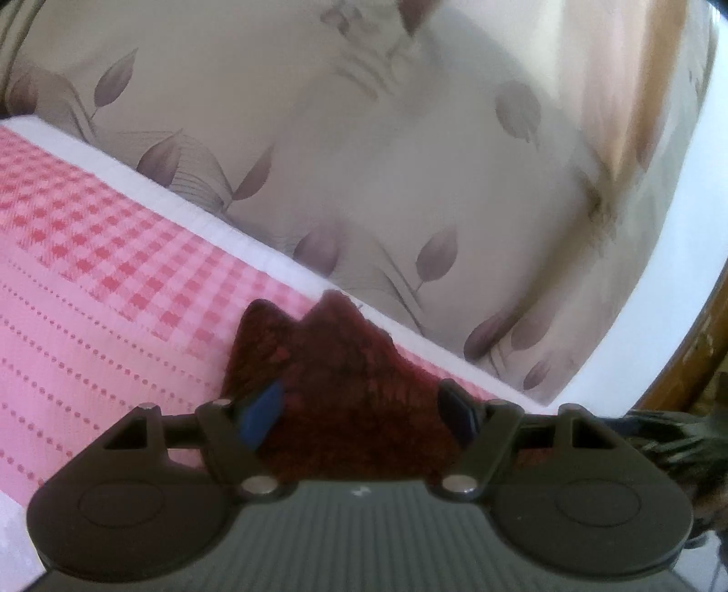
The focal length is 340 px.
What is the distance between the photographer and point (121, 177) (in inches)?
11.78

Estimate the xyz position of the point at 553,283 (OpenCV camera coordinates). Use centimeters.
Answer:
(30.0, -2.6, 47.6)

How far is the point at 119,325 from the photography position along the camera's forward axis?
16.4 cm

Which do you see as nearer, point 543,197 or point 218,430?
point 218,430

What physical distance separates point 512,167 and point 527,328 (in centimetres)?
26.1

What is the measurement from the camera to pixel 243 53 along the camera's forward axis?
30.1 cm

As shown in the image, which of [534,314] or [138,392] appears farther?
[534,314]

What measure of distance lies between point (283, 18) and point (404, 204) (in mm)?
286

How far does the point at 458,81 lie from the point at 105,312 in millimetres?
421

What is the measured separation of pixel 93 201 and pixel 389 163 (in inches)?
13.04

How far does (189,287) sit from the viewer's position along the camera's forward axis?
242 mm

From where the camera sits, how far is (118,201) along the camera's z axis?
26.3 cm

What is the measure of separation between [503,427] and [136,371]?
0.174 meters

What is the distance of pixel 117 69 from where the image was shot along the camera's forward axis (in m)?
0.270

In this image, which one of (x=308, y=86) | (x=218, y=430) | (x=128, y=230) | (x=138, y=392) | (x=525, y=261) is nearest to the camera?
(x=218, y=430)

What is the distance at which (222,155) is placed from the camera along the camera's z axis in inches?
13.88

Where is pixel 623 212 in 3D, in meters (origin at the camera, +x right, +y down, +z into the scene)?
(0.418, -0.142, 0.412)

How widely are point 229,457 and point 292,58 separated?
1.323ft

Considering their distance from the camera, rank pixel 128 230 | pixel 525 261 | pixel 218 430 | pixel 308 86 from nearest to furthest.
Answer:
pixel 218 430 < pixel 128 230 < pixel 308 86 < pixel 525 261

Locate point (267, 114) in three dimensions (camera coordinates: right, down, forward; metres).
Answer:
(-0.112, -0.219, 0.344)

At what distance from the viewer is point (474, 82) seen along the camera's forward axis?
0.336m

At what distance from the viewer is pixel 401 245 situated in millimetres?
437

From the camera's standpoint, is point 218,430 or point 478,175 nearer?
point 218,430
